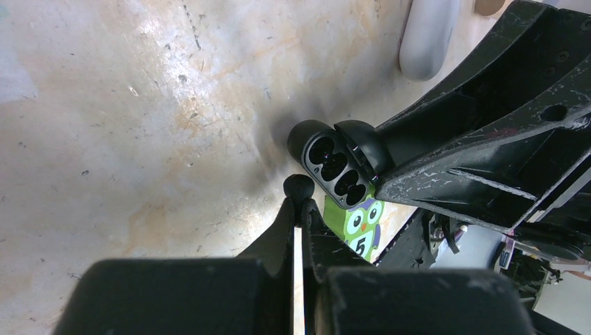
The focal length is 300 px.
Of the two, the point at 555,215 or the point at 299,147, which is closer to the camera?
the point at 299,147

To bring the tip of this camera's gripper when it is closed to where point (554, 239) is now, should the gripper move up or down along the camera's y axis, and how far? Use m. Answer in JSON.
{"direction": "down", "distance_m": 0.050}

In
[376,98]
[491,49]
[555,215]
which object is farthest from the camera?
[555,215]

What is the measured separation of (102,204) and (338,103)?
0.131m

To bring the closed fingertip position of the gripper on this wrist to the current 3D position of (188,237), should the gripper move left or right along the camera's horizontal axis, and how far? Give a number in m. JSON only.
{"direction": "left", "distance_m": 0.052}

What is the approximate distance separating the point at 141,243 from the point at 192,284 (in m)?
0.108

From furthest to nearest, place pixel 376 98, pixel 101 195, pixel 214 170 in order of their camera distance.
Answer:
pixel 376 98 > pixel 214 170 > pixel 101 195

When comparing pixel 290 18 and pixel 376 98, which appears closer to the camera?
pixel 290 18

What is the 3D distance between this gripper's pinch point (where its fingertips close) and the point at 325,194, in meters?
0.053

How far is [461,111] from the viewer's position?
0.165 m

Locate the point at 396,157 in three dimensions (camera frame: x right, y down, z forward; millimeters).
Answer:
(50, -5, 157)

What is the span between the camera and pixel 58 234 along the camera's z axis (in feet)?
0.336

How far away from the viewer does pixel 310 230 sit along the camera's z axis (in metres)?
0.101

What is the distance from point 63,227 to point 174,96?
0.197 feet

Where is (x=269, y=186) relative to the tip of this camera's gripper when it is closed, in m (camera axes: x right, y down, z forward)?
(-0.017, -0.009, 0.015)

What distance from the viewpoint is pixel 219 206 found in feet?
0.476

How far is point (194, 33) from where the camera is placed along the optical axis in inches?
4.50

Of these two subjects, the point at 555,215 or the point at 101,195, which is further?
the point at 555,215

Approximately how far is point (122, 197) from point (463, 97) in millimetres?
170

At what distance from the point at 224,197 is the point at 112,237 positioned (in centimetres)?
4.9

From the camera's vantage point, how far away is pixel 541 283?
5.338 metres

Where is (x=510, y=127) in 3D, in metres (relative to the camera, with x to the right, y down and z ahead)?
(0.092, -0.018, 0.131)

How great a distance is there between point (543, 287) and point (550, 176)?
7.045m

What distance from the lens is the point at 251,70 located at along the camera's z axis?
0.136m

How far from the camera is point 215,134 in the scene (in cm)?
13.3

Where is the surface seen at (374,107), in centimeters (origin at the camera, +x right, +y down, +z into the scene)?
(5.2, -4.2, 21.1)

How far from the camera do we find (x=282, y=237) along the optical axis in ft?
0.312
